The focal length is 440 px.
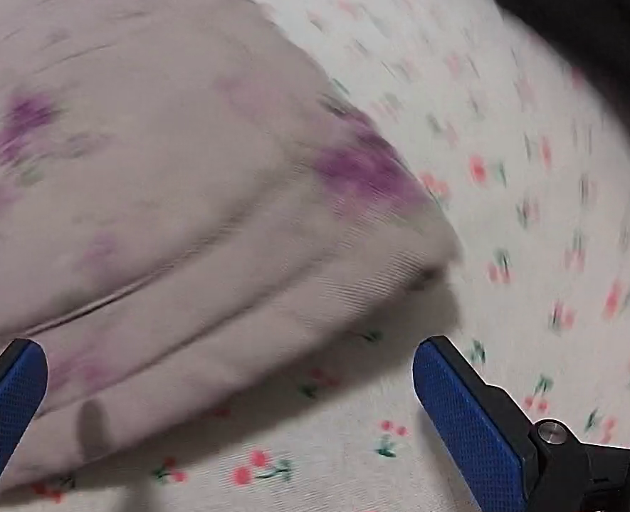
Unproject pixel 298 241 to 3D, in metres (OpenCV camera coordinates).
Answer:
(-0.005, -0.005, 0.141)

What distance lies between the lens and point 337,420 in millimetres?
146

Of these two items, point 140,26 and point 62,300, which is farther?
point 140,26

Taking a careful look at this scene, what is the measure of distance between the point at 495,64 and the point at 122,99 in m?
0.206

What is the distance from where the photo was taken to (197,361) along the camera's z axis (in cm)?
13.1

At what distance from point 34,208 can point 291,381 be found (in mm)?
124

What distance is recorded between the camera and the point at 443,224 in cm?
14.2

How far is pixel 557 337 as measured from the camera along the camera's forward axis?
147 mm

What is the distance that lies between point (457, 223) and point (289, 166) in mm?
73

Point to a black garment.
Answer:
[621,49]

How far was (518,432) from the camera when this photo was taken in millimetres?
75

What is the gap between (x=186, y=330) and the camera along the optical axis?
0.437 ft

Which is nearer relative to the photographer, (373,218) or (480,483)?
(480,483)

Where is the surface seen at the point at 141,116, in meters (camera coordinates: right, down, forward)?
(-0.074, -0.060, 0.172)

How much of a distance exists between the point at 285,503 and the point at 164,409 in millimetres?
52

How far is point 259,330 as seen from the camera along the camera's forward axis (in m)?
0.134

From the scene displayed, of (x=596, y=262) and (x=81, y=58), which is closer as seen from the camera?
(x=596, y=262)

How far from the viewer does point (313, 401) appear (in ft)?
0.491
